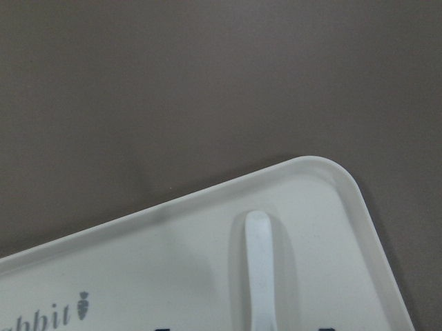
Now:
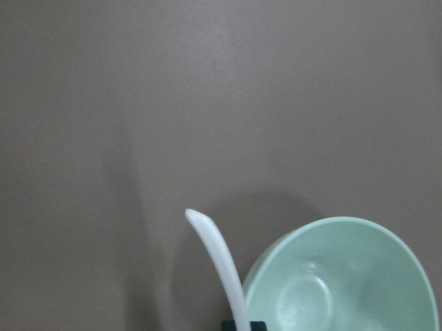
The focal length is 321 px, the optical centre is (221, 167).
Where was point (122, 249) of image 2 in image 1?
out of view
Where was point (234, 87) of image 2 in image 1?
out of view
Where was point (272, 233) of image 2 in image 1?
out of view
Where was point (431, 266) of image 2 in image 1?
out of view
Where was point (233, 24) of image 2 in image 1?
out of view
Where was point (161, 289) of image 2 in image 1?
out of view
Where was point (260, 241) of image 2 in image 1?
out of view
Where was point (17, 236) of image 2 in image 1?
out of view
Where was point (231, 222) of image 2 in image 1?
out of view
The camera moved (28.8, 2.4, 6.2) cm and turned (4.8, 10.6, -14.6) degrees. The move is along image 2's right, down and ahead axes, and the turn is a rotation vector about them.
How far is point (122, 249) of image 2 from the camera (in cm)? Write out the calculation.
In image 1: out of view, so can't triangulate
Estimated depth ≈ 21.3 cm
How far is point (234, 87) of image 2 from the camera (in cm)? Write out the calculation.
In image 1: out of view, so can't triangulate
Estimated depth ≈ 25.4 cm
